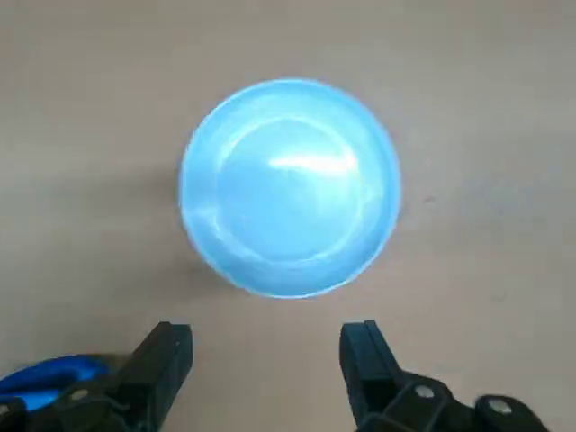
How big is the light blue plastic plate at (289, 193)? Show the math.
Physical span ≈ 20.0 cm
Opposite edges: (179, 188), (400, 188)
Apparent span = 400 - 179 = 221 px
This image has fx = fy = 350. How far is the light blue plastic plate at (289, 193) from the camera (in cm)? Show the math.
Distance from the camera = focal length · physical span / apparent span = 350 · 20.0 / 221 = 31.7 cm
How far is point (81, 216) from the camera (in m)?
0.329
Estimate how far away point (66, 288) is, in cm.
33.8
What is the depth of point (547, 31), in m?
0.335
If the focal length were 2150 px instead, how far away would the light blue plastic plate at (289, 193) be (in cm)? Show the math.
Distance from the camera = focal length · physical span / apparent span = 2150 · 20.0 / 221 = 194.6 cm
